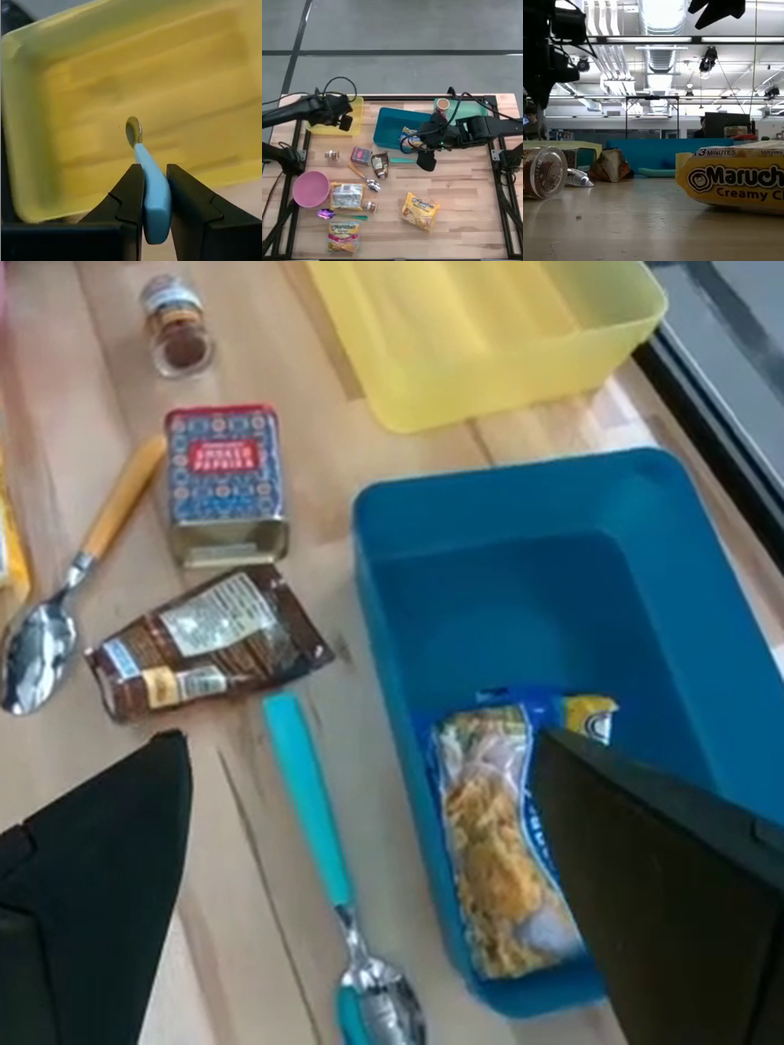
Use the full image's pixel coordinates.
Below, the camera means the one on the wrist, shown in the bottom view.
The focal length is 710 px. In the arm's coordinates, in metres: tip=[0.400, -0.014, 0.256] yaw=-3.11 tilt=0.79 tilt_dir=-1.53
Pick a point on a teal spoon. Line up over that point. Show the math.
Teal spoon: pixel (320, 838)
Spot straight below the gripper: (340, 906)
Offset right in the picture ≈ -0.009 m
Offset up in the picture ≈ 0.031 m
Picture right, in the arm's axes = (cos(yaw), sin(yaw)) = (cos(-3.11), sin(-3.11)) = (-1.000, -0.032)
Picture up, in the arm's axes = (-sin(yaw), cos(yaw)) = (0.032, -1.000)
Move = offset right × picture right + offset up × picture up = -0.009 × (-1.000, -0.032) + 0.031 × (0.032, -1.000) = (0.010, -0.031) m
Target = tip + move = (0.400, -0.014) + (0.010, -0.031) = (0.410, -0.045) m
Distance to move = √(0.010² + (-0.031)²) = 0.033 m
Lined up before the move (within 0.02 m)? 0.033 ≥ 0.02, so no
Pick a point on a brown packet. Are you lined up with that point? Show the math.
Brown packet: pixel (207, 651)
Spot straight below the gripper: (340, 906)
Offset right in the picture ≈ -0.069 m
Offset up in the picture ≈ 0.127 m
Picture right, in the arm's axes = (cos(yaw), sin(yaw)) = (cos(-3.11), sin(-3.11)) = (-1.000, -0.032)
Picture up, in the arm's axes = (-sin(yaw), cos(yaw)) = (0.032, -1.000)
Move = offset right × picture right + offset up × picture up = -0.069 × (-1.000, -0.032) + 0.127 × (0.032, -1.000) = (0.073, -0.125) m
Target = tip + move = (0.400, -0.014) + (0.073, -0.125) = (0.473, -0.139) m
Distance to move = √(0.073² + (-0.125)²) = 0.145 m
Lined up (within 0.02 m)? 0.145 ≥ 0.02, so no
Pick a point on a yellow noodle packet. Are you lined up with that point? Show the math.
Yellow noodle packet: pixel (503, 838)
Spot straight below the gripper: (340, 906)
Offset right in the picture ≈ 0.077 m
Offset up in the picture ≈ 0.028 m
Picture right, in the arm's axes = (cos(yaw), sin(yaw)) = (cos(-3.11), sin(-3.11)) = (-1.000, -0.032)
Picture up, in the arm's axes = (-sin(yaw), cos(yaw)) = (0.032, -1.000)
Move = offset right × picture right + offset up × picture up = 0.077 × (-1.000, -0.032) + 0.028 × (0.032, -1.000) = (-0.076, -0.030) m
Target = tip + move = (0.400, -0.014) + (-0.076, -0.030) = (0.324, -0.044) m
Distance to move = √((-0.076)² + (-0.030)²) = 0.082 m
Lined up (within 0.02 m)? 0.082 ≥ 0.02, so no
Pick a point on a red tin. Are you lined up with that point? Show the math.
Red tin: pixel (219, 480)
Spot straight below the gripper: (340, 906)
Offset right in the picture ≈ -0.064 m
Offset up in the picture ≈ 0.217 m
Picture right, in the arm's axes = (cos(yaw), sin(yaw)) = (cos(-3.11), sin(-3.11)) = (-1.000, -0.032)
Picture up, in the arm's axes = (-sin(yaw), cos(yaw)) = (0.032, -1.000)
Move = offset right × picture right + offset up × picture up = -0.064 × (-1.000, -0.032) + 0.217 × (0.032, -1.000) = (0.071, -0.215) m
Target = tip + move = (0.400, -0.014) + (0.071, -0.215) = (0.471, -0.229) m
Distance to move = √(0.071² + (-0.215)²) = 0.226 m
Lined up (within 0.02 m)? 0.226 ≥ 0.02, so no
